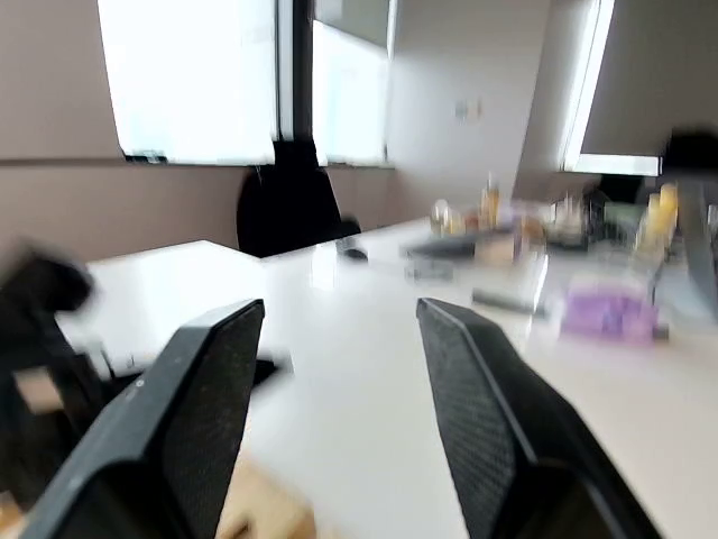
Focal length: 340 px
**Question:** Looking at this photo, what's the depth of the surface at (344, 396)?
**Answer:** Its depth is about 15.3 inches.

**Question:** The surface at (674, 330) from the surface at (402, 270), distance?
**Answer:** roughly 19.2 inches

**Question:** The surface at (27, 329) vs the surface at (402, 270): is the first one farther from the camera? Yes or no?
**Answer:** no

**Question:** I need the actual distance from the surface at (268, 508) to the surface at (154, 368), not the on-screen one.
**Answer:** That's roughly 8.7 inches.

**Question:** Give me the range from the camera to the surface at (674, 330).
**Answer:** The depth is 21.4 inches.

